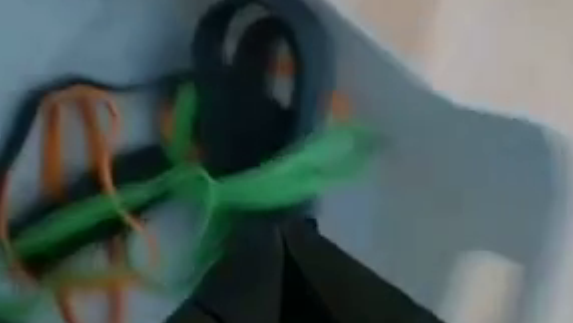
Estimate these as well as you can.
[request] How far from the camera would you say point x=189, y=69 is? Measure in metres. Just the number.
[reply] 0.224
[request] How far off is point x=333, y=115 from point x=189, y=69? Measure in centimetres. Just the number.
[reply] 5.7
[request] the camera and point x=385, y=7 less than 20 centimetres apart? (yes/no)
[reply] No.
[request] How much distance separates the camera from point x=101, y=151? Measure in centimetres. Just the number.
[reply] 19.7
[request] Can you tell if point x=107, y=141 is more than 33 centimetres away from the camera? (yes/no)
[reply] No.
